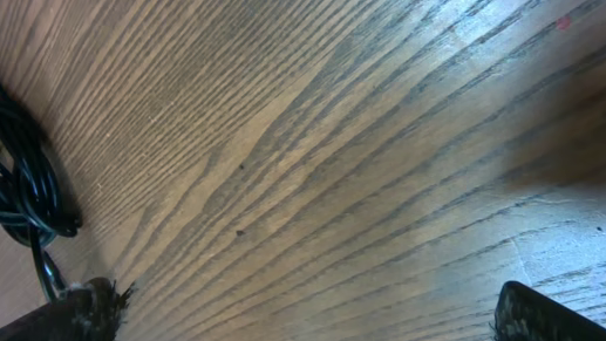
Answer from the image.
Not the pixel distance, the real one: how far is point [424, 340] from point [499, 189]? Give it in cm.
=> 7.5 cm
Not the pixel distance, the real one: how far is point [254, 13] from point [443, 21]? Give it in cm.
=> 7.0 cm
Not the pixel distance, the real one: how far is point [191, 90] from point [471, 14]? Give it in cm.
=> 12.0 cm
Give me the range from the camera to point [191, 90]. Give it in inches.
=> 6.8 in
